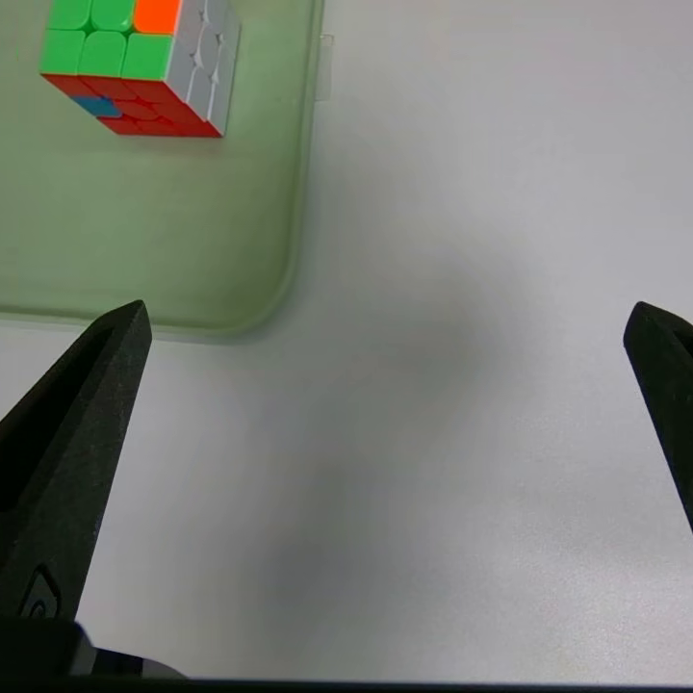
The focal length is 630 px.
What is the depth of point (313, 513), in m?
0.260
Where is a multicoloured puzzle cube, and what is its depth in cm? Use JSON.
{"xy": [140, 54], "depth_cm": 23.2}
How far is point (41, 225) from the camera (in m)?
0.299
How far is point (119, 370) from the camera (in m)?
0.106
